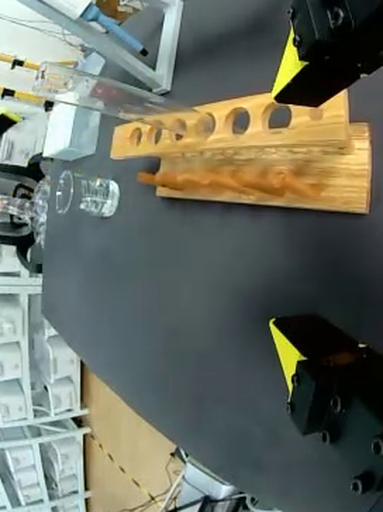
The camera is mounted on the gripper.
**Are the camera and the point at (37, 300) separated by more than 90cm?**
yes

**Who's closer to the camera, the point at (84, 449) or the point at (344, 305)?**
the point at (344, 305)

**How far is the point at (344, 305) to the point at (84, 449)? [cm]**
about 307.1cm

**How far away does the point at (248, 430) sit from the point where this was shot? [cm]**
about 27.1cm

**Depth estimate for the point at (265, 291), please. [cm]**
about 26.4cm

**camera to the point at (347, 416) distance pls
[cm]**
about 6.2cm

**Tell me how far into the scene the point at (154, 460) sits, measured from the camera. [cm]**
about 160.0cm

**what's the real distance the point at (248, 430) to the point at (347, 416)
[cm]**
about 25.4cm

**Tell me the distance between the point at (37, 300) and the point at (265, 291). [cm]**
about 207.0cm

